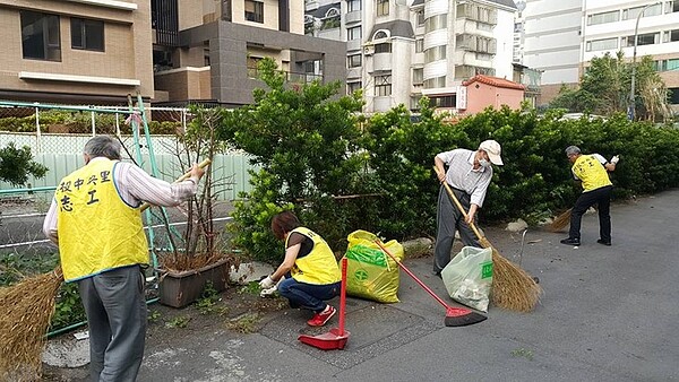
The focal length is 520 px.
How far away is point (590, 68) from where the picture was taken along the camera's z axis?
139 feet

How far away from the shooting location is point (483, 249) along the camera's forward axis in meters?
5.28

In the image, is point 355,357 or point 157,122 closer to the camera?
point 355,357

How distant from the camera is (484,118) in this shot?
8.77m

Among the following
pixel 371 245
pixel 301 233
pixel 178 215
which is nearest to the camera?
pixel 301 233

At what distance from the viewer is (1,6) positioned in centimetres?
1822

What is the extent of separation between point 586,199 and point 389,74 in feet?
116

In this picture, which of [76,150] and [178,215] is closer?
[178,215]

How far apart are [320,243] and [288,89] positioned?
212 cm

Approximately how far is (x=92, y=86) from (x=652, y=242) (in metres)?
19.8

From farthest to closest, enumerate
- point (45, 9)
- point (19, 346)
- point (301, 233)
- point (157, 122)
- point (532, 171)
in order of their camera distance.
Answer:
point (45, 9), point (157, 122), point (532, 171), point (301, 233), point (19, 346)

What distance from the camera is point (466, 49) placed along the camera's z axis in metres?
40.8

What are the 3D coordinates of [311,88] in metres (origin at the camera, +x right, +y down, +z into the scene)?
(-0.30, -1.13, 5.75)

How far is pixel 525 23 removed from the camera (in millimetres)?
63562

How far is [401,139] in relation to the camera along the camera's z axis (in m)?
6.98

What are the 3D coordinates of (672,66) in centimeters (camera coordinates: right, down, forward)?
(2968, -1114, 4659)

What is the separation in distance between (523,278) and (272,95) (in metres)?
3.23

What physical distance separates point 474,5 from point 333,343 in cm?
4187

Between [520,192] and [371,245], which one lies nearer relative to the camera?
[371,245]

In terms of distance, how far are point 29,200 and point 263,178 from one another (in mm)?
3631

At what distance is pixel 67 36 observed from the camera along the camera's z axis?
791 inches

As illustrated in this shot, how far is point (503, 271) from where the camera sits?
5.24m

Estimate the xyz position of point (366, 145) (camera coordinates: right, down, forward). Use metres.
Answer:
(0.35, -0.60, 6.90)
